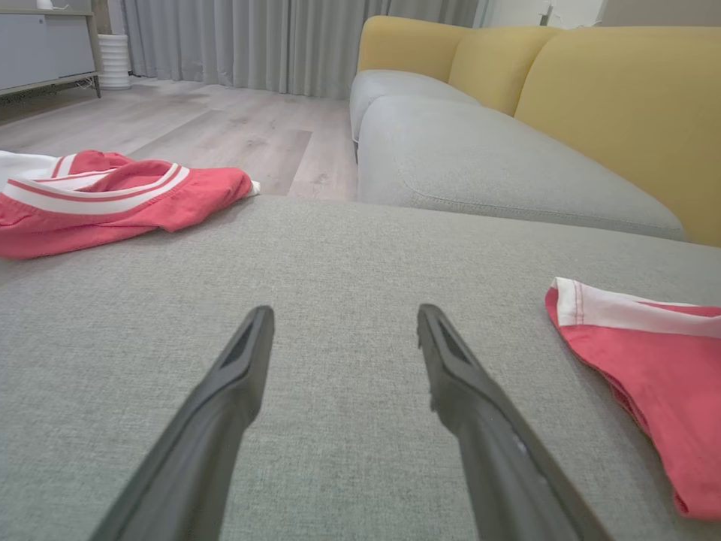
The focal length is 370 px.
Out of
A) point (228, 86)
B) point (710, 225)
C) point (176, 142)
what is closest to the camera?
point (710, 225)

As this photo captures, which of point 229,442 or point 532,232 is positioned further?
point 532,232

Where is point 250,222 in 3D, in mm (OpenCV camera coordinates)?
(-105, -45, 350)

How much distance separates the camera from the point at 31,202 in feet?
0.814

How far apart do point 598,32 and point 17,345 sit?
5.051 ft

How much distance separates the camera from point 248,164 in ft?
5.310

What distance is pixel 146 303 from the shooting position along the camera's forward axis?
232 millimetres

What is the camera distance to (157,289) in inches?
9.65

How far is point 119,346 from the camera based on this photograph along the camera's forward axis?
0.201 m

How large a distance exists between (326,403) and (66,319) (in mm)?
170

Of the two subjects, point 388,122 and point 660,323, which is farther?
point 388,122

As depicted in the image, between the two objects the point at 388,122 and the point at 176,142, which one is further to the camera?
the point at 176,142

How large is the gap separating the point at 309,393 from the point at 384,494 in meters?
0.061

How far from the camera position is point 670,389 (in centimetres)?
19.8

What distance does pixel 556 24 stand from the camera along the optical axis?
1883mm

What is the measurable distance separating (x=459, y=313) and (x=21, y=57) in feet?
8.254

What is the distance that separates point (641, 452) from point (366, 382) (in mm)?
149

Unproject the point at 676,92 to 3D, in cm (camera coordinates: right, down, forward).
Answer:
(67.5, -38.1, 79.3)

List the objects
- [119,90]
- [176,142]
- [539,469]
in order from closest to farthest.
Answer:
[539,469] → [176,142] → [119,90]

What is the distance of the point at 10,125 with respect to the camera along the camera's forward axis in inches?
66.25

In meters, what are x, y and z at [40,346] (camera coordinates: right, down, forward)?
(-0.183, 0.043, 0.195)

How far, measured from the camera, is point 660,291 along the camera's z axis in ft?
1.065

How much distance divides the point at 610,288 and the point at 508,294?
102 millimetres
